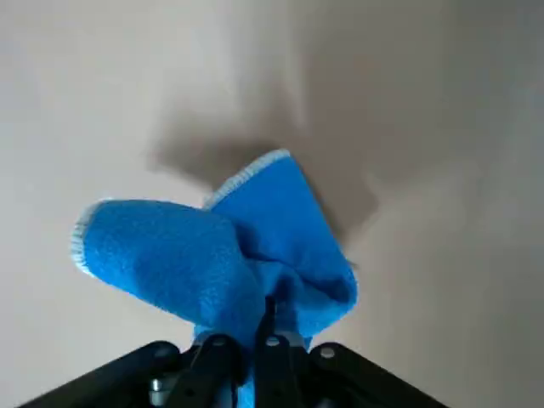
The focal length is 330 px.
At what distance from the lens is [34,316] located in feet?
0.895

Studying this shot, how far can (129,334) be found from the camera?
264 mm

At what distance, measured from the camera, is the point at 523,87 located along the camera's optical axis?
0.450 feet

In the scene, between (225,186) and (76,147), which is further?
(76,147)

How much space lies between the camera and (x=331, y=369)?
9.6cm

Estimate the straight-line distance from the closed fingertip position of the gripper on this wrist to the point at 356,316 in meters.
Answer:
0.090

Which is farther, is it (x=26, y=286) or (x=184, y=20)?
(x=26, y=286)

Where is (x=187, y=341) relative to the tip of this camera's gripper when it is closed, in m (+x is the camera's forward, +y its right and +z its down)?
(0.099, -0.058, 0.052)

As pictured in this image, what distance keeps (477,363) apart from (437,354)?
0.088 feet

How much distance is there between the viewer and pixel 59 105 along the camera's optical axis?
17.4 centimetres

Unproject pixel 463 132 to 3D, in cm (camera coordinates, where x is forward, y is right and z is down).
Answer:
(14.9, 8.7, -3.5)

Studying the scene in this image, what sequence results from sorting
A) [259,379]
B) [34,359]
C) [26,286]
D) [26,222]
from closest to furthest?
[259,379], [26,222], [26,286], [34,359]

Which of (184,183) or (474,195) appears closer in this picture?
(474,195)

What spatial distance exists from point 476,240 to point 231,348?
5.60 inches

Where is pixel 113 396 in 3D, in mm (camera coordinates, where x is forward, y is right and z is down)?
(87, -43, 50)

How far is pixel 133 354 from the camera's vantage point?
10.4 cm

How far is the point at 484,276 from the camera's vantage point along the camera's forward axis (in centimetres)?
18.6

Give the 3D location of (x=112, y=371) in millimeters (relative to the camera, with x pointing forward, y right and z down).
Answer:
(94, -46, 47)

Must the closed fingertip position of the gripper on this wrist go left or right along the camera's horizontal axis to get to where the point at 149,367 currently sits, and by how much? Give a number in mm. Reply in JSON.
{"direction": "left", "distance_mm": 28}

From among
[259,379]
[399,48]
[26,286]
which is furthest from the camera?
[26,286]

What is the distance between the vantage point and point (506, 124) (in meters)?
0.145

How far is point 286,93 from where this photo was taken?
15.3 centimetres

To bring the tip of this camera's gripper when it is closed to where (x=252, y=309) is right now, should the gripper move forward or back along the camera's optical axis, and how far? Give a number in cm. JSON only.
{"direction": "back", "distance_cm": 2.9}

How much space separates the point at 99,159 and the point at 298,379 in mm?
164

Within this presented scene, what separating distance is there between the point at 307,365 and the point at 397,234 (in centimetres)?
10.5

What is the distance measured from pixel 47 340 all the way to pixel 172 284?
244 mm

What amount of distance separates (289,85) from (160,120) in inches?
2.72
